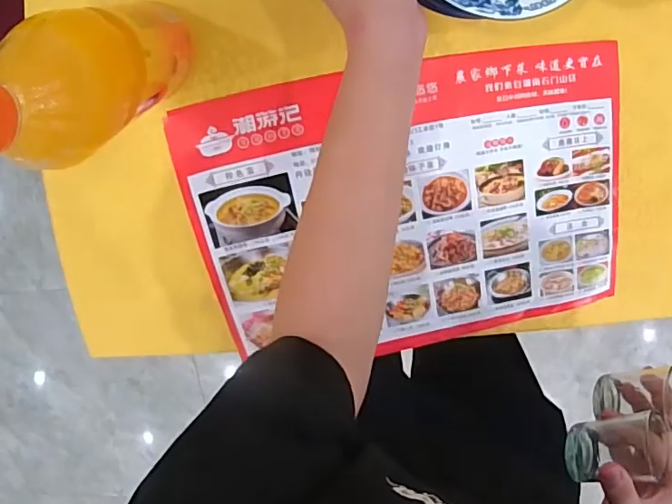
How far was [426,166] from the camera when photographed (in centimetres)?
50.4

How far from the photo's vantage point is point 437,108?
481 mm

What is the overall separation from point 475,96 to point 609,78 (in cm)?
13.5

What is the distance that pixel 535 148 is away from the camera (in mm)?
500

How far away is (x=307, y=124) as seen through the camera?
0.486 m

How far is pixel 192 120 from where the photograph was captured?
477 millimetres

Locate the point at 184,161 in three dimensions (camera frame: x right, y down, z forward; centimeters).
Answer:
(-14.0, -8.2, 49.3)

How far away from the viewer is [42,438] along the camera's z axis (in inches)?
56.23

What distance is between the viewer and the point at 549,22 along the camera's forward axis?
1.475ft

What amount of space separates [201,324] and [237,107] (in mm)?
222

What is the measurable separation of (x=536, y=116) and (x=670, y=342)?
131.7 cm

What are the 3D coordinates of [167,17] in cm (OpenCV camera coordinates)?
(-13.4, -17.4, 38.2)

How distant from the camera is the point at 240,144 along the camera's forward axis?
489 mm

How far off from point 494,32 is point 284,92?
0.192m

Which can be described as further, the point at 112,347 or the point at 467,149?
the point at 112,347

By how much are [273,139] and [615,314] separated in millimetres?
425

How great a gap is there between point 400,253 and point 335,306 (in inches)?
6.92

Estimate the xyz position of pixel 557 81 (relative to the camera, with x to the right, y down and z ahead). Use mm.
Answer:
(199, -161, 471)

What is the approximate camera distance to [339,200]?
38.1 centimetres
